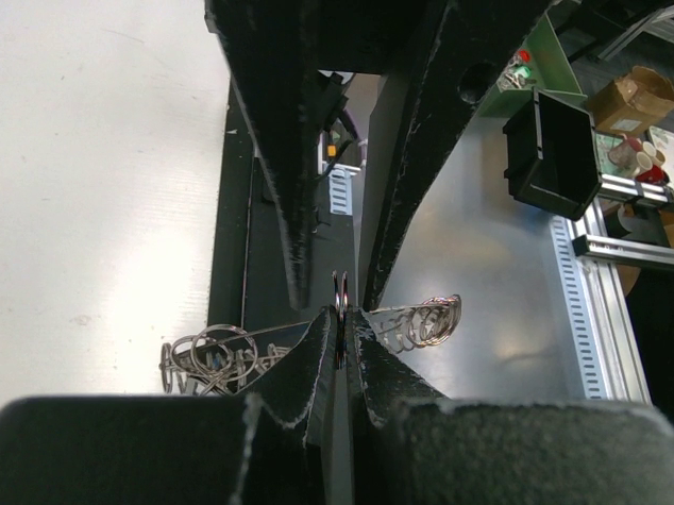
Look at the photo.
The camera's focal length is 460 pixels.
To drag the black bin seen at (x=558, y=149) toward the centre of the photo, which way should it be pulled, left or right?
Left
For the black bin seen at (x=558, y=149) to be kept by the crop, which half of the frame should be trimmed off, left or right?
Left
